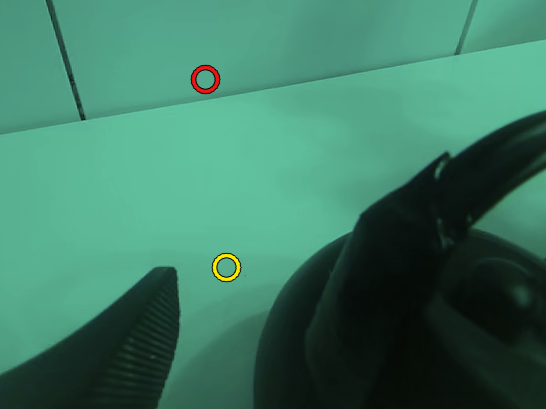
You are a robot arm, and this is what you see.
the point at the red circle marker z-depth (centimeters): 46.4
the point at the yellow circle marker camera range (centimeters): 31.8
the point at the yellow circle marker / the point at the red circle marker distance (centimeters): 20.9
